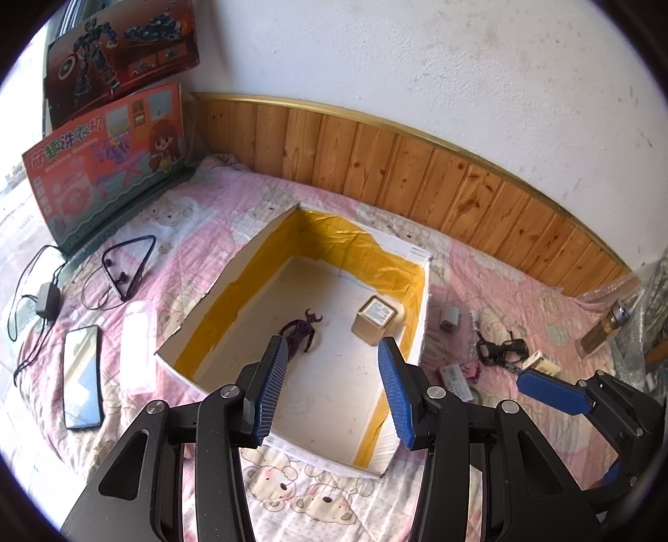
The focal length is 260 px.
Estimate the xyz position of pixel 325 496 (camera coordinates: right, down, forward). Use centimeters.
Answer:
(-0.5, 25.5, 21.7)

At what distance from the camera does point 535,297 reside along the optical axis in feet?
1.748

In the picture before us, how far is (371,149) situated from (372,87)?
0.503 ft

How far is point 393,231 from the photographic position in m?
0.591

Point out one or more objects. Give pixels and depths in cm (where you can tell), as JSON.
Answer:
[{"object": "small square tin", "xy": [374, 319], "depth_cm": 34.8}, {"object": "white pack", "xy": [136, 350], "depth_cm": 28.7}, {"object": "open cardboard box", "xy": [209, 321], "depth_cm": 27.7}, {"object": "bottle", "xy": [601, 329]}, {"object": "phone", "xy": [82, 375]}]

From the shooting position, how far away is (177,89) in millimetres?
481

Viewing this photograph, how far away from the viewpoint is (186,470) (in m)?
0.202

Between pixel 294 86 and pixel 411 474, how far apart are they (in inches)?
30.68

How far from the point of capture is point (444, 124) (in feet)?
1.506

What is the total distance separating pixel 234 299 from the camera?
0.319 metres

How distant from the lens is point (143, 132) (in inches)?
18.29

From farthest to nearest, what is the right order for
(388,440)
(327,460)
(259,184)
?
(259,184) → (388,440) → (327,460)

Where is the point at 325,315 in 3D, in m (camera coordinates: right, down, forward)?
(-0.009, 0.061, 0.399)

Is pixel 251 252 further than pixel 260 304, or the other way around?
pixel 260 304

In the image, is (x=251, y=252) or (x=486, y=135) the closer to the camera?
(x=251, y=252)

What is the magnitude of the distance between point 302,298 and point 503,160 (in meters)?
0.543

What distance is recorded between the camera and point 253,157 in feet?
2.163

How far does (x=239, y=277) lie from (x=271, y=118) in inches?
18.98
